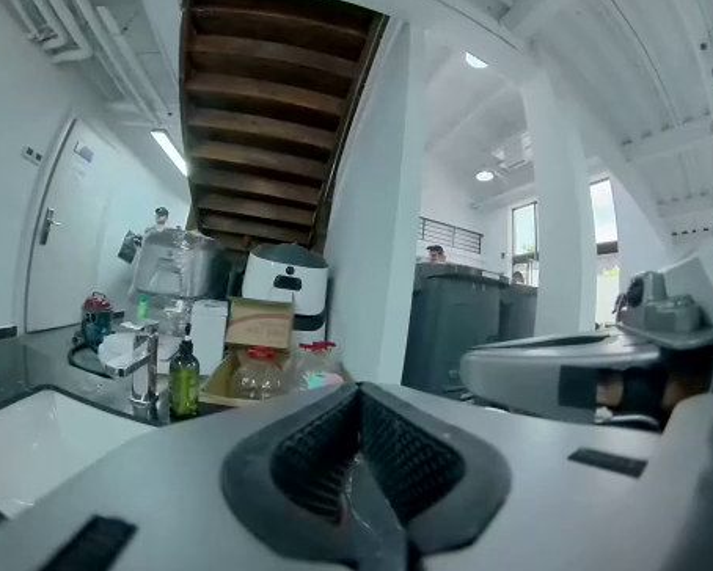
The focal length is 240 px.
* **the spot at pixel column 459, row 88 compared to the spot at pixel column 165, row 286, nearer:** The spot at pixel column 165, row 286
* **real distance the spot at pixel column 289, row 253 to the spot at pixel column 343, row 210:** 68 centimetres
* **the spot at pixel column 545, row 261 distance to camera:** 101 centimetres
* **the spot at pixel column 289, row 253 distance from lens:** 139 centimetres
* **depth reading for the spot at pixel column 351, row 284:** 128 centimetres
* **distance from the spot at pixel column 165, row 286 to the spot at pixel column 351, row 284:** 113 centimetres
